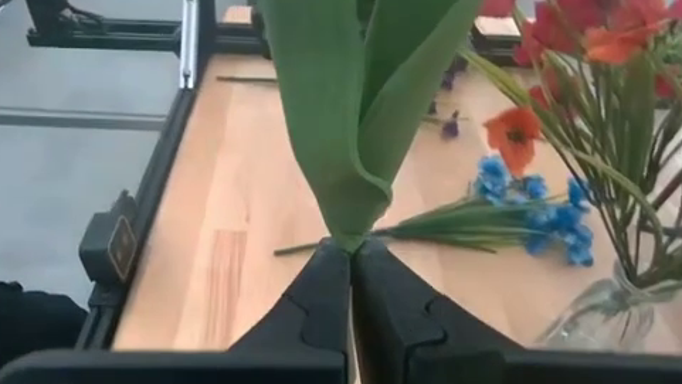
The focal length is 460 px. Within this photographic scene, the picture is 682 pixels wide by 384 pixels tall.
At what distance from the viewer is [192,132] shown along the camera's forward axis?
55.9 centimetres

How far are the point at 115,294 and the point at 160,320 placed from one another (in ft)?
0.15

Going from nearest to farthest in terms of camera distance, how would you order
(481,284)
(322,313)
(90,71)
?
1. (322,313)
2. (481,284)
3. (90,71)

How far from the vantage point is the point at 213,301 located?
39.2 cm

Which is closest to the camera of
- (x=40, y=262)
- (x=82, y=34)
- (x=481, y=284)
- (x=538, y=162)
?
(x=481, y=284)

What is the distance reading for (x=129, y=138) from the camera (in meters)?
1.76

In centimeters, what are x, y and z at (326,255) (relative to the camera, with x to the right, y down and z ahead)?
(-0.3, 1.3, 9.5)

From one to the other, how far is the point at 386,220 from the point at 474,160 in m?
0.16

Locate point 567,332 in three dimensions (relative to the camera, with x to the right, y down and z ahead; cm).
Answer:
(17.1, 10.6, 36.6)

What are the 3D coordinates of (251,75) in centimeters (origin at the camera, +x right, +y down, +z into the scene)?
(-13.2, -17.1, 66.5)

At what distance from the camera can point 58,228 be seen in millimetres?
1399

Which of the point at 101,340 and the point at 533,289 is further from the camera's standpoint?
the point at 533,289

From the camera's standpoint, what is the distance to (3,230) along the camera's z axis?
1370mm

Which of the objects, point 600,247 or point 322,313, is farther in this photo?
point 600,247

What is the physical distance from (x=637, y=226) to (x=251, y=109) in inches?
17.71

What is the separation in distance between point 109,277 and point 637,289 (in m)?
0.39

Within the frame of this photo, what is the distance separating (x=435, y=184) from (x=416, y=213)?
0.06m

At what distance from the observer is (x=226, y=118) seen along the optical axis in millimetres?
587

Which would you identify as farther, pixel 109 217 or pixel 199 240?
pixel 199 240

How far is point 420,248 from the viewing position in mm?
461

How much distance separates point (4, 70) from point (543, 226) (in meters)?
2.46

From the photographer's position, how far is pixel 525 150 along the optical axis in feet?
0.69

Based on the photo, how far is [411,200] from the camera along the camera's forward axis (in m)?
0.51
